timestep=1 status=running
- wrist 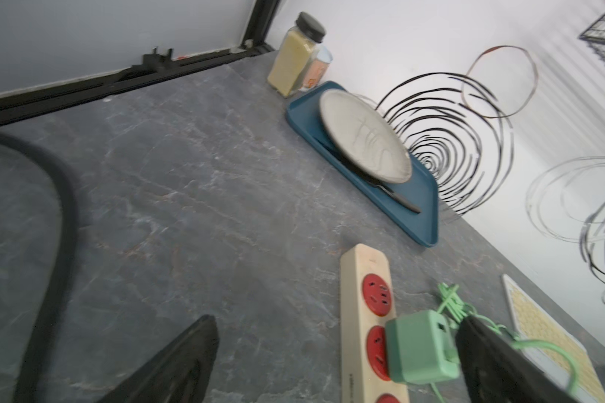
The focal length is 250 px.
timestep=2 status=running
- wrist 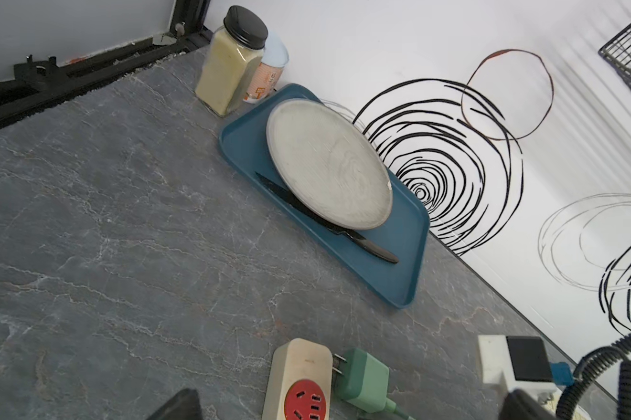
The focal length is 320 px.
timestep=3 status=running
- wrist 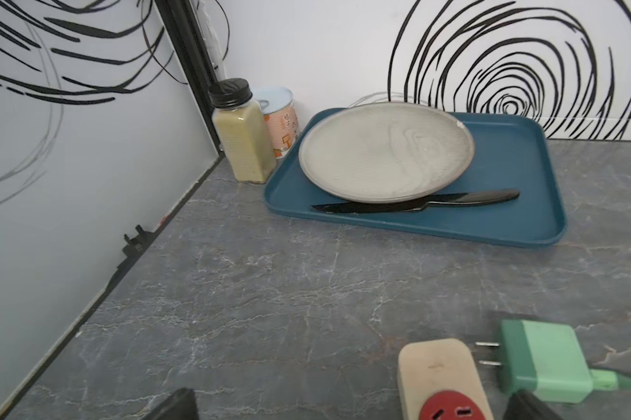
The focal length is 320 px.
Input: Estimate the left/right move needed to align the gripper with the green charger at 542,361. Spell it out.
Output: Right twelve centimetres
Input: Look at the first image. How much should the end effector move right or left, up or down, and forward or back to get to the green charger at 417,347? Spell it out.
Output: Right six centimetres, then down ten centimetres, then forward five centimetres
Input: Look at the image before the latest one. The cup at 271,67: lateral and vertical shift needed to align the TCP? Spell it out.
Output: Left ten centimetres, then up seven centimetres
